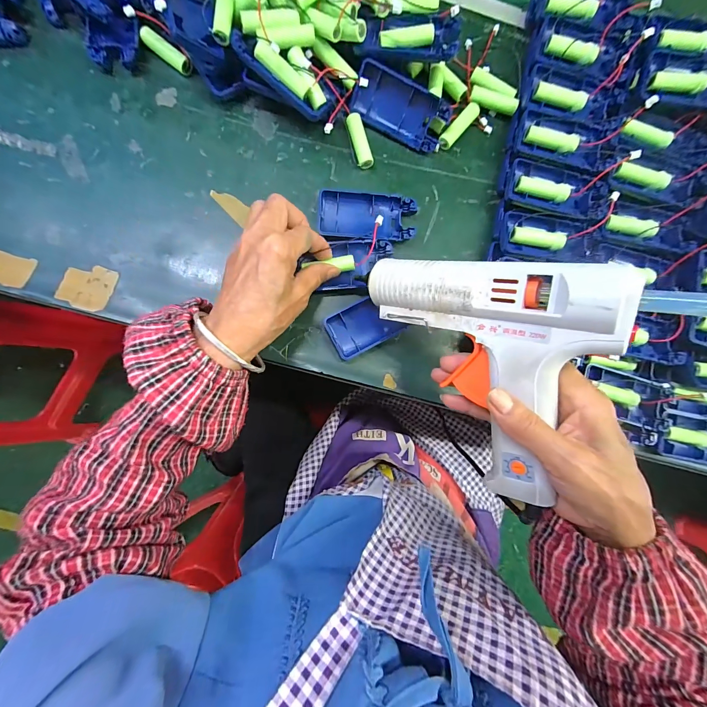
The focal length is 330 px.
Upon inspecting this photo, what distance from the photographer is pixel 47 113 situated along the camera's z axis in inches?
11.88

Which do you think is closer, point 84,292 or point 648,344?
point 84,292

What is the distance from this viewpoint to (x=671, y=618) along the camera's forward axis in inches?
7.32

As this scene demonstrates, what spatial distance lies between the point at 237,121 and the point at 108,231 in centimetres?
16.2

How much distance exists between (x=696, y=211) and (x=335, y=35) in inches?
14.96

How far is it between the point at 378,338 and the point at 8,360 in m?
1.184

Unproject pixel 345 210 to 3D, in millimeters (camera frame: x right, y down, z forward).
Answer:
(-8, -142, 324)

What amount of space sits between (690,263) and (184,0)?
515 millimetres

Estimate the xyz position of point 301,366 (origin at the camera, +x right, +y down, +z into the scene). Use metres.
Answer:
(-0.050, 0.012, 0.315)

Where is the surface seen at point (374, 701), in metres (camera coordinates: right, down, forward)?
(0.011, 0.178, 0.168)

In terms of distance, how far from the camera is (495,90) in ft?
1.092

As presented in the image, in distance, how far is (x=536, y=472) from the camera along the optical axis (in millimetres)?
222

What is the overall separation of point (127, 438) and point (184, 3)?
360 millimetres

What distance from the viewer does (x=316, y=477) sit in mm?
463

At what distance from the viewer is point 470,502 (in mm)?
477

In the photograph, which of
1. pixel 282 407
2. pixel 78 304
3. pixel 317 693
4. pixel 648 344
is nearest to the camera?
pixel 317 693

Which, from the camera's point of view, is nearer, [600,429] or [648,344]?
[600,429]

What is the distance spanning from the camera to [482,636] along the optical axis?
0.713 feet

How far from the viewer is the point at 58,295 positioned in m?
0.294

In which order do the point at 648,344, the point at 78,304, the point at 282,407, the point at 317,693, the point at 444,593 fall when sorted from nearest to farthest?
1. the point at 317,693
2. the point at 444,593
3. the point at 78,304
4. the point at 648,344
5. the point at 282,407

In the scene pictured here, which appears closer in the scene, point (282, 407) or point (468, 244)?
point (468, 244)

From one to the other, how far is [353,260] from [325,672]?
0.978 feet

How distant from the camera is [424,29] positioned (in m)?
0.295
